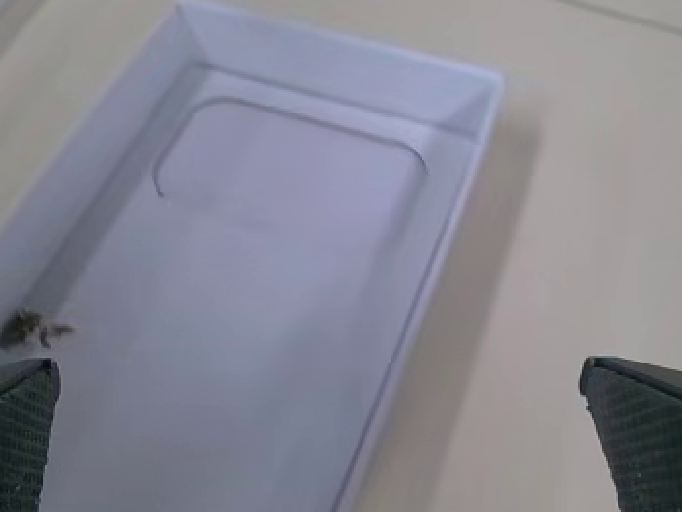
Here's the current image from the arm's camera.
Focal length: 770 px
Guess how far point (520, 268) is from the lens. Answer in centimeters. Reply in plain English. Looking through the camera, point (520, 268) is about 22.6cm away.
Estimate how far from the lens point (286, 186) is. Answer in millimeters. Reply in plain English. The estimated depth of point (286, 186) from the camera is 243mm.
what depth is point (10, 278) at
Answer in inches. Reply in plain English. Relative to the camera, point (10, 278) sits at a depth of 8.2in.
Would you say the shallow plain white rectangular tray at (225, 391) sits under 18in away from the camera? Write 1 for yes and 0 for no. 1
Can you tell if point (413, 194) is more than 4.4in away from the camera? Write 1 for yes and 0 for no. 1
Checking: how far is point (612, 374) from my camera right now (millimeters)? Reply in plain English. In this image, the depth of point (612, 374) is roughly 99mm.
